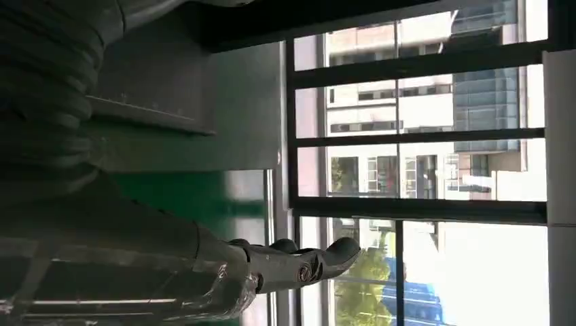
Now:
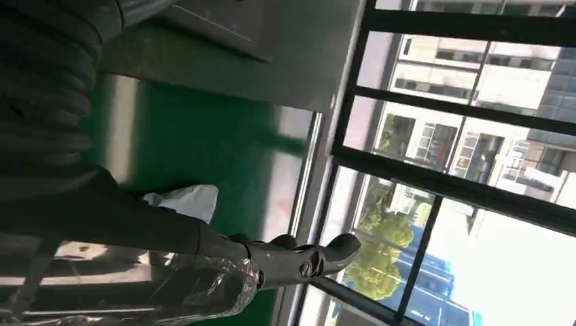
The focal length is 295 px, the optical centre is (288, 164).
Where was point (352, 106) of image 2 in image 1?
[297, 158]
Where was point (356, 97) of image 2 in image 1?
[299, 149]
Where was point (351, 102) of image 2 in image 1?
[295, 154]
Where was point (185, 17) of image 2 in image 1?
[133, 112]
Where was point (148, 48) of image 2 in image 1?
[102, 145]
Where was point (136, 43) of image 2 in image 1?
[90, 142]
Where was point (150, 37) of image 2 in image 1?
[103, 134]
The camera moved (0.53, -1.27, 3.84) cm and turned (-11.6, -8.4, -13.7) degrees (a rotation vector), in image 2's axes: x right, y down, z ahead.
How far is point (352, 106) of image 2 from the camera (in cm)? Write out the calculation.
Same point in image 1: (297, 158)
Lens distortion: small
Corrected for the turn = (297, 158) rotated by (11.6, 8.4, 13.7) degrees = (350, 105)
Shift in x = 350 − 352 = -2 px, too small to triangulate
Depth by eye ≈ 270.7 cm
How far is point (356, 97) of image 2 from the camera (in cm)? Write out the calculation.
Same point in image 1: (299, 149)
Lens distortion: small
Corrected for the turn = (299, 149) rotated by (11.6, 8.4, 13.7) degrees = (354, 96)
Shift in x = 354 − 356 = -2 px, too small to triangulate
Depth by eye ≈ 268.8 cm
